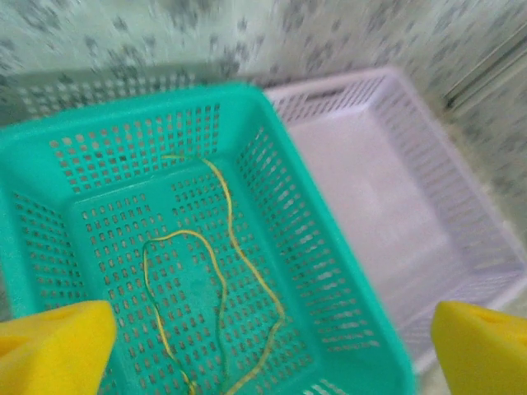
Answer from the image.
- remaining stroke from the jaw tips to the teal basket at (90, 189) (cm): 25
- lateral gap from the gripper to the teal basket (cm; positive means right): -20
